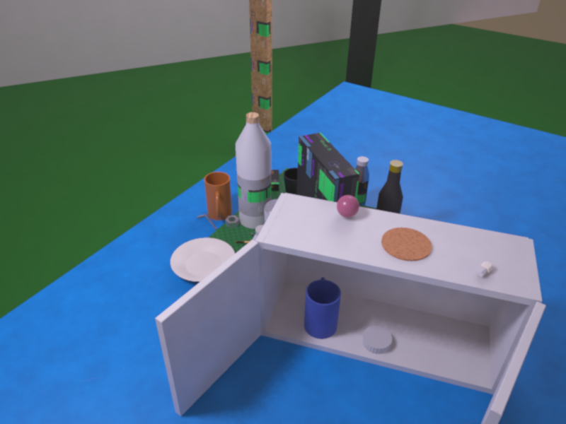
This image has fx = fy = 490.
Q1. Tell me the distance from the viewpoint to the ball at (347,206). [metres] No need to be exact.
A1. ~0.92 metres

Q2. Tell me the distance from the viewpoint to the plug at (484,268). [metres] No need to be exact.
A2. ~0.82 metres

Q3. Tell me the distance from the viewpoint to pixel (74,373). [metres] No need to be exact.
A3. ~0.96 metres

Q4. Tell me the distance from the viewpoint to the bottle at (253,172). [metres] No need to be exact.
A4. ~1.22 metres

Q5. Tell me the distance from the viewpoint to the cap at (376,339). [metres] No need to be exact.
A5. ~1.00 metres

